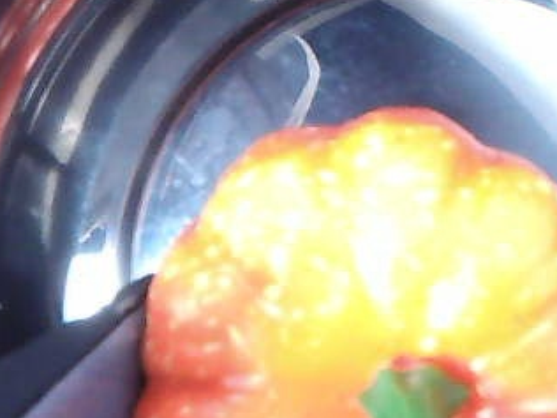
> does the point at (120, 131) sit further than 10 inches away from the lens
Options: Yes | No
No
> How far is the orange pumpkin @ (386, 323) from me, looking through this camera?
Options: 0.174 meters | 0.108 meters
0.108 meters
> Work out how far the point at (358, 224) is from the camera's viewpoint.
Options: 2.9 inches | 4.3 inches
4.3 inches
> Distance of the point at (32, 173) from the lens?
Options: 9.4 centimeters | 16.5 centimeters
16.5 centimeters
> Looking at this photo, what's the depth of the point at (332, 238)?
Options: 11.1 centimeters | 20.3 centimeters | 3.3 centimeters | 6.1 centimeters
11.1 centimeters
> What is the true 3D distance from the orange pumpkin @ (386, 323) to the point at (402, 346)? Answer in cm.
0.4 centimeters
